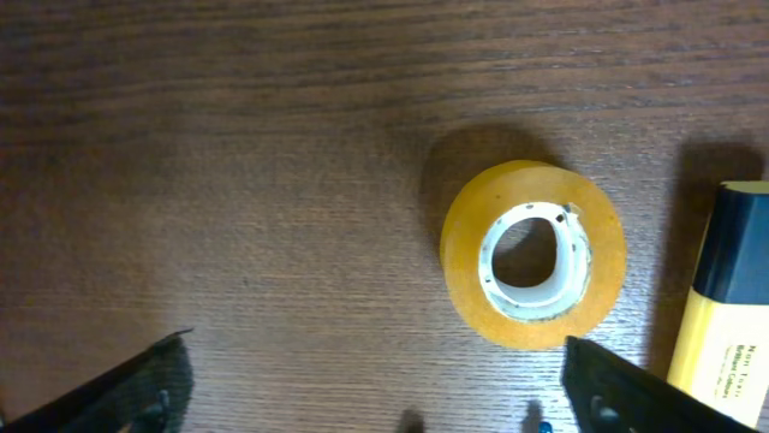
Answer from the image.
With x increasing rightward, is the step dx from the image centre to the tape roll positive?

yes

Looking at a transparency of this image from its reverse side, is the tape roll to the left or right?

left

